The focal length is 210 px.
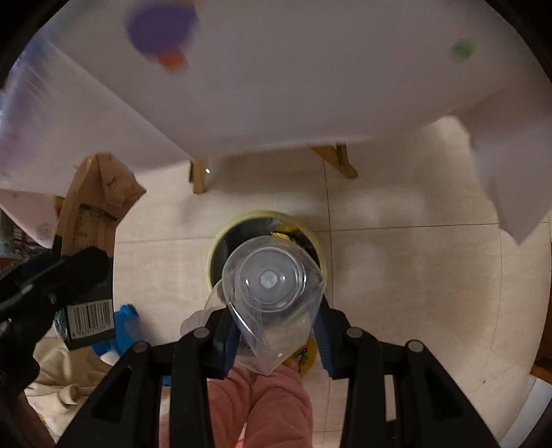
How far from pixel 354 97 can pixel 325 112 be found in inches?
0.82

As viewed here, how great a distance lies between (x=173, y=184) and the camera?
28.18 inches

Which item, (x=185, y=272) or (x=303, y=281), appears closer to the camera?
(x=303, y=281)

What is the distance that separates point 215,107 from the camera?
9.5 centimetres

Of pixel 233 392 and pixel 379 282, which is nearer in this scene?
pixel 233 392

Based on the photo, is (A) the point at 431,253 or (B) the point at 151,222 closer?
(A) the point at 431,253

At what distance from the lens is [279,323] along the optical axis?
0.087 m

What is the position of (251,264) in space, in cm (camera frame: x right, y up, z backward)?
(-1.1, -1.2, -9.4)

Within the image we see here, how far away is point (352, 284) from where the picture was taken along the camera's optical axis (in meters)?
0.590

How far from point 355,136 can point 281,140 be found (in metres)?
0.053

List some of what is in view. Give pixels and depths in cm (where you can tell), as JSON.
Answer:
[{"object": "crushed clear plastic bottle", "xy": [273, 293]}, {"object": "beige cloth", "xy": [66, 376]}, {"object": "round yellow-rimmed trash bin", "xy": [224, 238], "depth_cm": 41.5}]

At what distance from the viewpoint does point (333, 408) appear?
555 millimetres

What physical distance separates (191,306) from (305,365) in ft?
1.391

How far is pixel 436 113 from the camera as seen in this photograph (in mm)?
87

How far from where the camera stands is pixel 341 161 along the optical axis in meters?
0.479

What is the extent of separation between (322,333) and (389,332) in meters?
0.638

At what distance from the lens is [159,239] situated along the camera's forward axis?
70.7 cm

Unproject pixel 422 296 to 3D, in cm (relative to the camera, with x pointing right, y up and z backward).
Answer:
(47.2, -19.1, -54.7)
